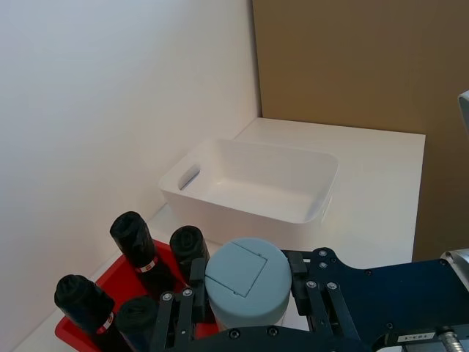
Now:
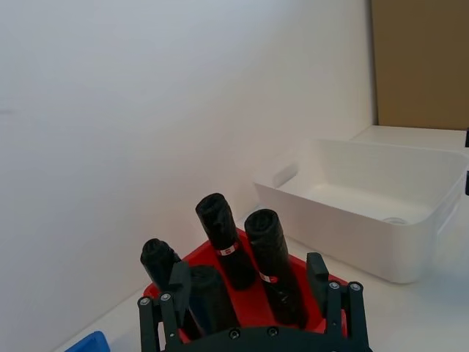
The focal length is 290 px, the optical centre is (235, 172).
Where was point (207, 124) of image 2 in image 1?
[104, 131]
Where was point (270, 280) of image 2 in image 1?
hidden
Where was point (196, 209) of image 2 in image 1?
[111, 232]
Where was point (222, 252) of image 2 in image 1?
[142, 269]
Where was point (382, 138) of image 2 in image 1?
[267, 131]
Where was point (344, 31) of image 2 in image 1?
[231, 31]
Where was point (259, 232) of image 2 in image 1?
[187, 252]
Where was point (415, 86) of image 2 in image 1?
[291, 85]
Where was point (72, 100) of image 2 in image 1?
out of view
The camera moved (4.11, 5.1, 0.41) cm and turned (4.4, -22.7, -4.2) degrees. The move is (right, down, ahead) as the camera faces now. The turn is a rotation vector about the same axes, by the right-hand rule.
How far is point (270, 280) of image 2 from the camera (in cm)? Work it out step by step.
Match in image 1: hidden, so can't triangulate
Depth ≈ 34.1 cm
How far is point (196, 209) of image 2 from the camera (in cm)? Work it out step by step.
Match in image 1: (111, 232)
Lens distortion: small
With the camera's turn undone = (111, 232) rotated by (-4.4, 22.7, 4.2) degrees = (227, 245)
Shift in y = 245 - 209 = 36 px
Pixels from centre = 245 - 172 = 73 px
Depth = (focal length * move down - pixels from centre * move ahead) / shift = (290 * 5.1 - 73 * 0.41) / 36 = (1479 - 29.93) / 36 = 1449.07 / 36 = 40.3 cm
